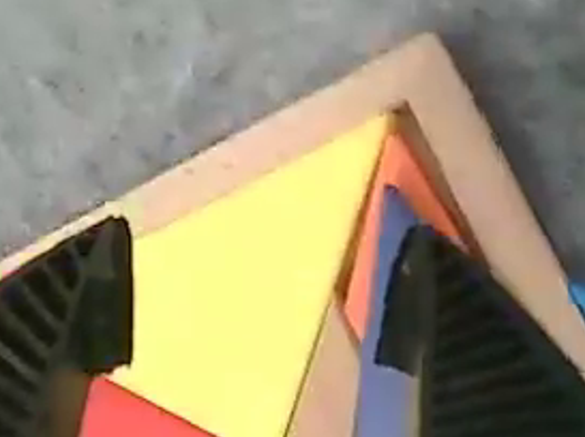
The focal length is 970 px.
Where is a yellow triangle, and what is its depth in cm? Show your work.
Position in the image: (236, 279)
Edges: (159, 231), (331, 290)
Apparent size = sqrt((331 - 159)^2 + (290 - 231)^2) = 182 px
Physical size ≈ 3.8 cm
Distance = focal length * physical size / apparent size = 970 * 3.8 / 182 = 20.3 cm
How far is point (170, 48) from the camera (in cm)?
21.6
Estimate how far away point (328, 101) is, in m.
0.189
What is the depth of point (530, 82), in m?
0.178
